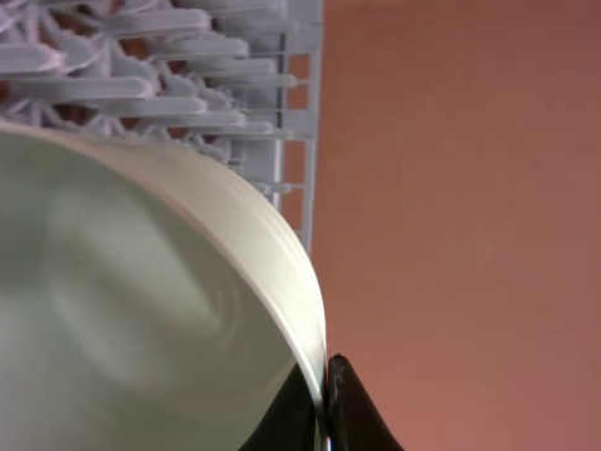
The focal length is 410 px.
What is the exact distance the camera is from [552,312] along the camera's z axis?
0.48 metres

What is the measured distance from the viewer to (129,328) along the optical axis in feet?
0.46

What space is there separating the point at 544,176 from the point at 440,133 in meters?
0.14

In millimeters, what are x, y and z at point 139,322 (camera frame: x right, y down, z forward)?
(-54, 33, 140)

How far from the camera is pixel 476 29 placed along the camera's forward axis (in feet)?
1.60

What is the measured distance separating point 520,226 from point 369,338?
24.2cm

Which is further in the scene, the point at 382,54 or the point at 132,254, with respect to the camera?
the point at 382,54

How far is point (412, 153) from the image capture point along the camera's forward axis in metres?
0.52

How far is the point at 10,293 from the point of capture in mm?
124

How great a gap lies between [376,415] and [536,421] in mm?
563

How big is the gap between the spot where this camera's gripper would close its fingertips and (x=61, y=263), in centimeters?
8.8

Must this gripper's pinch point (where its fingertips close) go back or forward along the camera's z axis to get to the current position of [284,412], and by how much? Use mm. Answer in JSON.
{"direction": "back", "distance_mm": 30}

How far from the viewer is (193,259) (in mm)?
127

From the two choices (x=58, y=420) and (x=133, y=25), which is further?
(x=133, y=25)

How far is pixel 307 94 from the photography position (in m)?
0.45

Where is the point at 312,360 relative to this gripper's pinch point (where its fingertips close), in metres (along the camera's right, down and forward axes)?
(-0.003, -0.009, -0.019)

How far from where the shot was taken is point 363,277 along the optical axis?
0.55 meters

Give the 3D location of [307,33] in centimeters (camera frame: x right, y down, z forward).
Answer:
(0.8, -20.8, 43.7)

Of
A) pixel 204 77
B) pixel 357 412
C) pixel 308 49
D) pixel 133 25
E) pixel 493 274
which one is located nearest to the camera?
pixel 357 412

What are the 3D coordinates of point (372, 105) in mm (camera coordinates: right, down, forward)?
(96, -157, 530)

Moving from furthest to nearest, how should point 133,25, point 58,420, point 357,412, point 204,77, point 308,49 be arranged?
point 308,49
point 204,77
point 133,25
point 58,420
point 357,412

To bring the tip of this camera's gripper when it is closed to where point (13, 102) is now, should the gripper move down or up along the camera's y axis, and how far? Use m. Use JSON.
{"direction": "up", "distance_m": 0.102}

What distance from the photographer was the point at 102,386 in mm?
137

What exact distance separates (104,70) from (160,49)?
0.07 metres

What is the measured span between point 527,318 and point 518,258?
7.6 cm

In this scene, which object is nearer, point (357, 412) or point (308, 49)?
point (357, 412)

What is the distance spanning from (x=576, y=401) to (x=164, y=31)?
1.939ft
